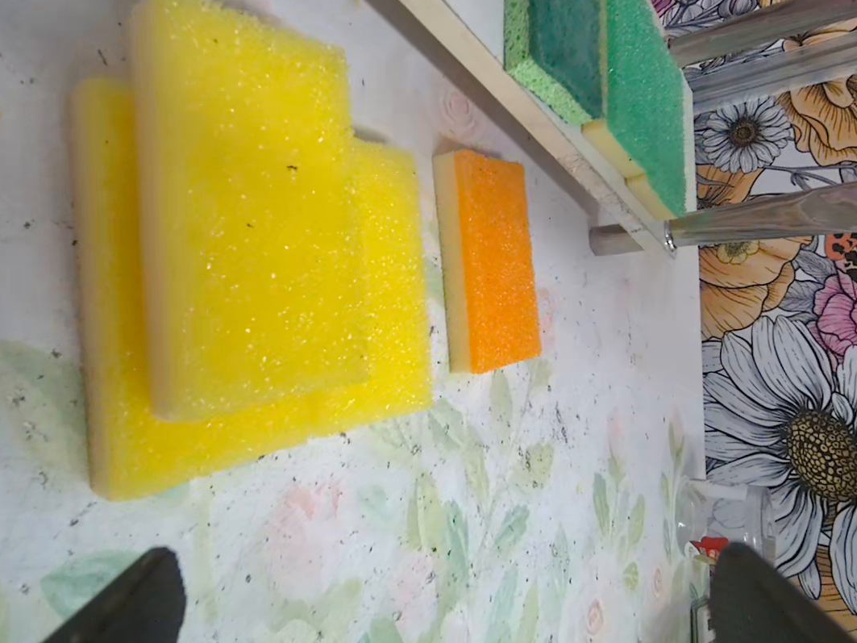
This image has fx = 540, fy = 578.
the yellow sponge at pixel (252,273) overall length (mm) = 113
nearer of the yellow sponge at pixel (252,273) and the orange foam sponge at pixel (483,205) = yellow sponge
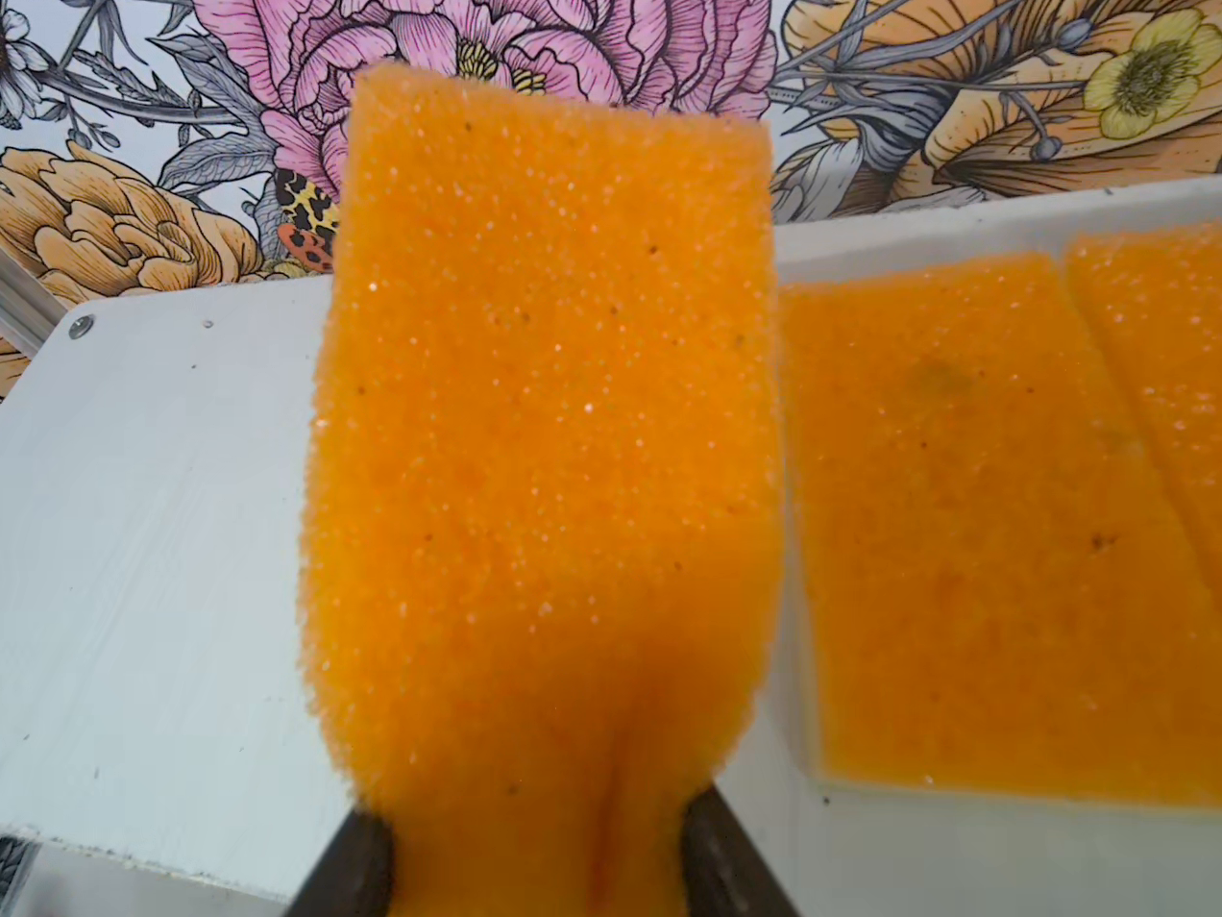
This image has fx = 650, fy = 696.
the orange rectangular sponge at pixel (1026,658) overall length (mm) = 115
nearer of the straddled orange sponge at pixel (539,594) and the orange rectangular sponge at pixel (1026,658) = straddled orange sponge
